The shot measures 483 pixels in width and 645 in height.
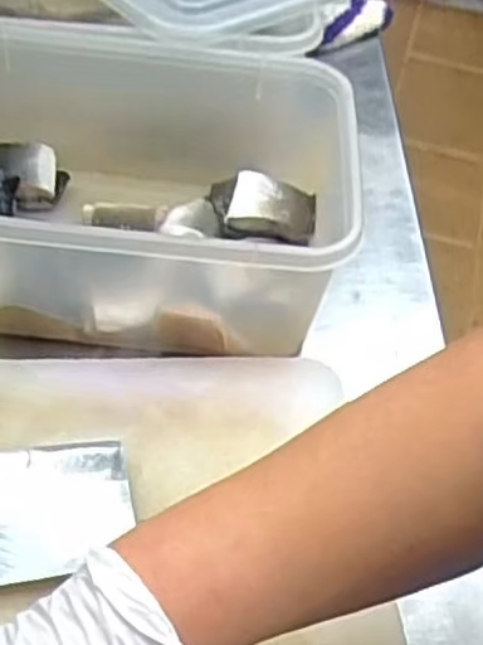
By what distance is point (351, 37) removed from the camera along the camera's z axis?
2.806 feet

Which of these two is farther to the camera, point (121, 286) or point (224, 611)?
point (121, 286)

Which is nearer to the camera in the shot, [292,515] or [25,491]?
[292,515]

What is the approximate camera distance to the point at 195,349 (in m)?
0.561

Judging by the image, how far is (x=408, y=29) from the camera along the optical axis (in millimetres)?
2153

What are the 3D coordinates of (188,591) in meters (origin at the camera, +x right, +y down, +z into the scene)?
(-0.018, 0.093, 0.291)

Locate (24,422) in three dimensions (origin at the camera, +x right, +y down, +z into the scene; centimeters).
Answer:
(-12.6, 5.7, 49.2)

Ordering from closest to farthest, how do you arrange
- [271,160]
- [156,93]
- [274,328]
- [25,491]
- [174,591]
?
[174,591], [25,491], [274,328], [156,93], [271,160]

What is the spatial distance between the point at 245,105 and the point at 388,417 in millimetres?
371

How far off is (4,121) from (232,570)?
19.18 inches

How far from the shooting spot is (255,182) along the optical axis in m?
0.621

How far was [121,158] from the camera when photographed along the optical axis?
28.03 inches

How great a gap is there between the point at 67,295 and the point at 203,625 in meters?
0.287

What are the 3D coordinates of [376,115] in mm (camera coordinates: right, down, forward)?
(116, -177, 796)

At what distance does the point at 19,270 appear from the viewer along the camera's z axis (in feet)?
1.690

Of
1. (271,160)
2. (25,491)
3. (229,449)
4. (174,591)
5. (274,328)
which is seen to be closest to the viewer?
(174,591)

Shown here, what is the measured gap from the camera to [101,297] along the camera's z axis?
0.537 m

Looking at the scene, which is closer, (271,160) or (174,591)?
(174,591)

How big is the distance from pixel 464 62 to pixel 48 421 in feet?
6.835

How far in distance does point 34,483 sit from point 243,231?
25.1 cm

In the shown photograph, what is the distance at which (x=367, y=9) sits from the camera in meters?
0.840

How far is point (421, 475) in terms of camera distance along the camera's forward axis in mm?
316

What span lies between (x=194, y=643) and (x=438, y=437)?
0.116 m
